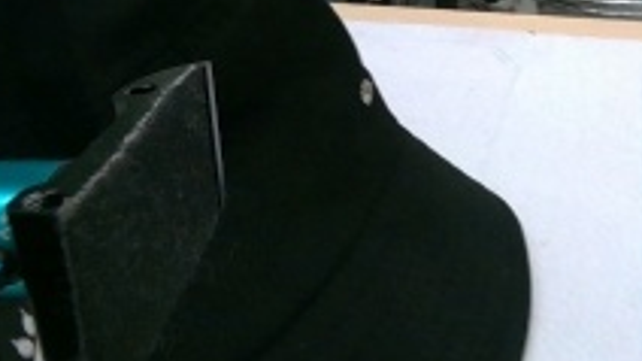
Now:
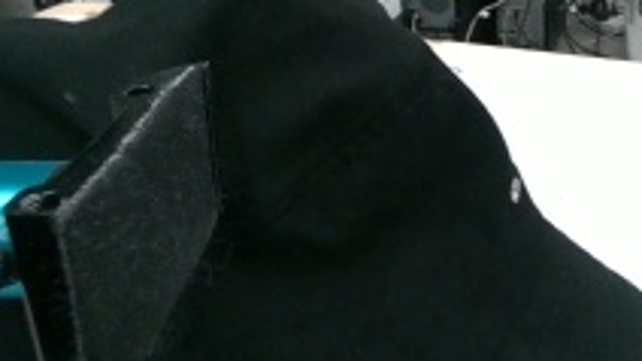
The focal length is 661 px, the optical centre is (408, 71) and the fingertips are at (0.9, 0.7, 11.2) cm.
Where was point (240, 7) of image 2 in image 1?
out of view
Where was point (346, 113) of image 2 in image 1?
[180, 4]
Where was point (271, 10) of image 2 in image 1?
out of view
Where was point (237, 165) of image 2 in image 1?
[63, 54]
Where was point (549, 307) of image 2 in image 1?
[403, 203]
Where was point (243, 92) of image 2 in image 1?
out of view
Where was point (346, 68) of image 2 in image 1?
out of view
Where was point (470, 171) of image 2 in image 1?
[318, 69]
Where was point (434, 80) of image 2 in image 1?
out of view
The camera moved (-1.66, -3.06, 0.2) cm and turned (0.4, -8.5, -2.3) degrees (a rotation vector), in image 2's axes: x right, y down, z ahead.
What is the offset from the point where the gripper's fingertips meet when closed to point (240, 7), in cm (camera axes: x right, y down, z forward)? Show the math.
Same point in image 1: out of view, so can't triangulate
Depth ≈ 17.8 cm
Right of the camera = (x - centre x) · depth / focal length = (240 - 408) · 17.8 / 661 = -4.5 cm
Down from the camera = (y - centre y) · depth / focal length = (7 - 71) · 17.8 / 661 = -1.7 cm
From the fingertips = (right, down, depth) - fingertips = (-4.5, -1.7, 17.8) - (0.9, 0.7, 11.2) = (-5.4, -2.4, 6.6) cm
If I closed now, would that point be between the fingertips? no
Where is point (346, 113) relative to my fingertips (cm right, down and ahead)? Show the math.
Same point in image 1: (180, 4)
Lens distortion: small
Corrected for the turn = (180, 4) rotated by (-0.4, 8.5, 2.3) degrees = (288, 4)
Parallax in y = 4 - 113 = -109 px
Pixels from centre = 4 - 71 = -67 px
Depth = (focal length · move down - pixels from centre · move ahead) / parallax = (661 · (-3.06) - (-67) · 0.2) / (-109) = (-2022.66 - (-13.4)) / (-109) = -2009.26 / (-109) = 18.4 cm
Right of the camera = (x - centre x) · depth / focal length = (346 - 408) · 18.4 / 661 = -1.7 cm
Down from the camera = (y - centre y) · depth / focal length = (113 - 71) · 18.4 / 661 = 1.2 cm
From the fingertips = (right, down, depth) - fingertips = (-1.7, 1.2, 18.4) - (0.9, 0.7, 11.2) = (-2.6, 0.5, 7.2) cm
If I closed now, would that point be between the fingertips? no
